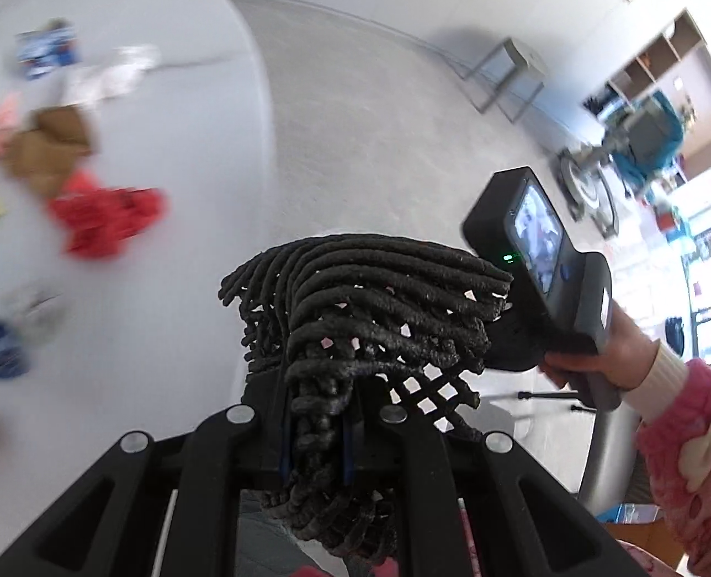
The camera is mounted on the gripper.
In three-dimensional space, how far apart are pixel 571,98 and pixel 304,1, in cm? 189.6
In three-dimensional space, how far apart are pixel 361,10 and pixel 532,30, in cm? 103.1
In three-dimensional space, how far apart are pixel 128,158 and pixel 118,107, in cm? 6.3
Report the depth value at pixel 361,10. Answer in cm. 143.9
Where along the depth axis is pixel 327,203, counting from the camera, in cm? 111.9
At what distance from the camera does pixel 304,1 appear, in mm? 1380
